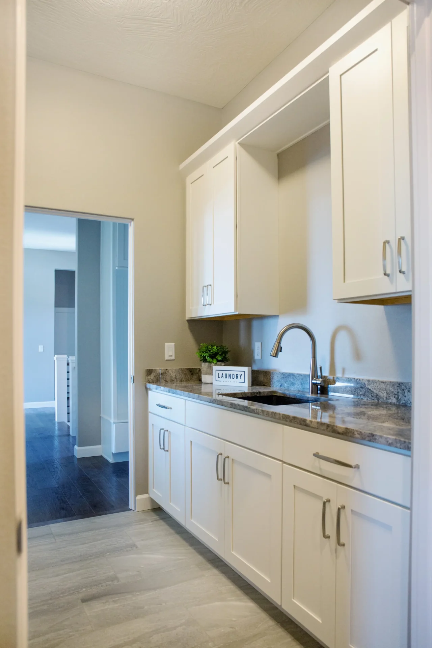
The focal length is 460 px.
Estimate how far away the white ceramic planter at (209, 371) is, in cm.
313.3
